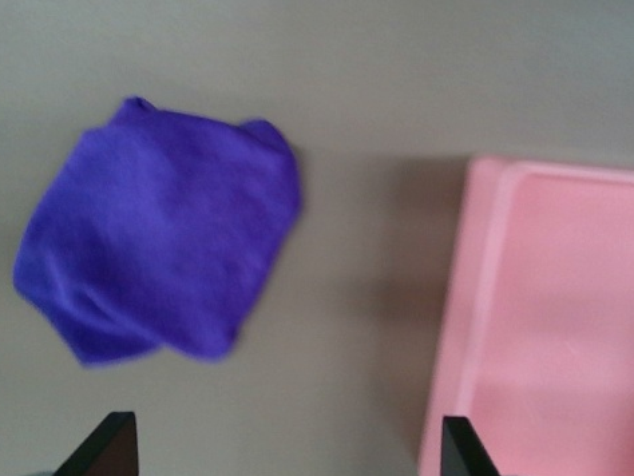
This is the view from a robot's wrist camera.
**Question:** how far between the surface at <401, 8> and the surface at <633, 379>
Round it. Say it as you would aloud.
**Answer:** Thirty-six centimetres

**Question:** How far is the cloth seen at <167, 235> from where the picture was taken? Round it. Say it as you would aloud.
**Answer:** Thirty-nine centimetres

